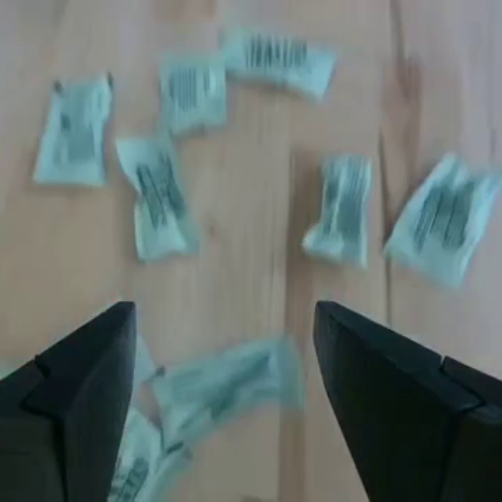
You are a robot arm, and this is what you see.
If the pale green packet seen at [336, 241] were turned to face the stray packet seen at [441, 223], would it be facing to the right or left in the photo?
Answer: right
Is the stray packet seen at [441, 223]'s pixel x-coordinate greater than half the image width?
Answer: yes
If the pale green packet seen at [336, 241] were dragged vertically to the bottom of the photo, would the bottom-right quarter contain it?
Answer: yes
